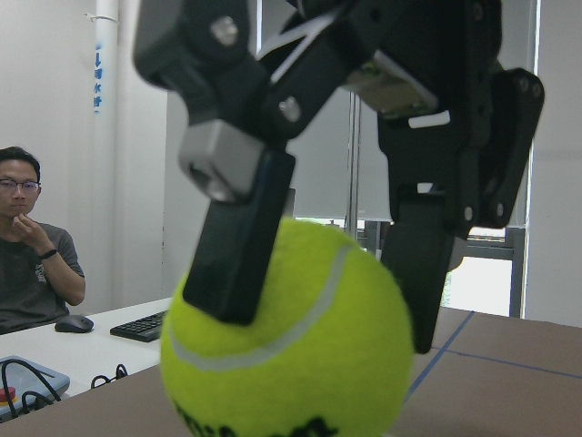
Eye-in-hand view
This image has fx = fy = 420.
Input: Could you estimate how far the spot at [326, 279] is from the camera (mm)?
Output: 89 millimeters.
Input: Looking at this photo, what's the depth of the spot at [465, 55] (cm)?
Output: 12.2 centimeters.
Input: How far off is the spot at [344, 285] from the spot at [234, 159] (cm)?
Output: 3.5 centimeters.
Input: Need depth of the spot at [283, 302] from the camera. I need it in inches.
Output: 3.4 inches.
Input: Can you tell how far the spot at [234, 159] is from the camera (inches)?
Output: 3.3 inches.
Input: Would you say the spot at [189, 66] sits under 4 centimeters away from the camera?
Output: No.
